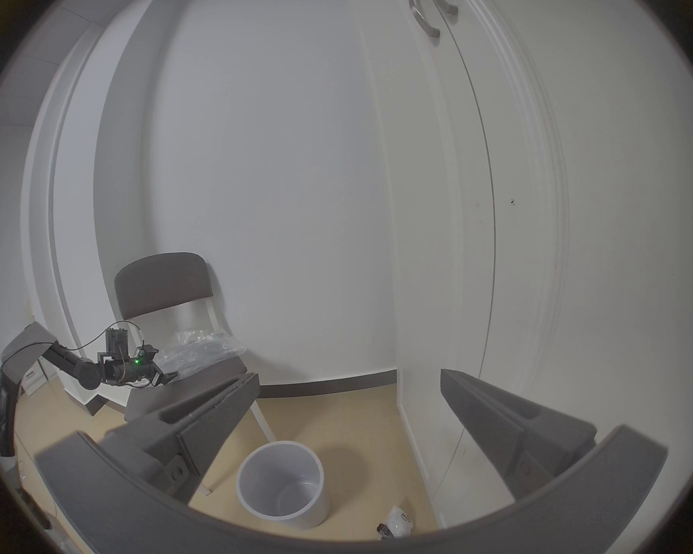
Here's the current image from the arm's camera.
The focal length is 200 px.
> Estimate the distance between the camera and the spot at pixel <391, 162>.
~411 mm.
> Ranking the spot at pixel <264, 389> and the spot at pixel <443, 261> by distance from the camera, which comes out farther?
The spot at pixel <264, 389>.
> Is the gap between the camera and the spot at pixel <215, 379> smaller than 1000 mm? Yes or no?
Yes.
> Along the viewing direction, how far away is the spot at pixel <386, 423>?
~700 mm.
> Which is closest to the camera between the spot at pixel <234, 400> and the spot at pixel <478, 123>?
The spot at pixel <234, 400>.
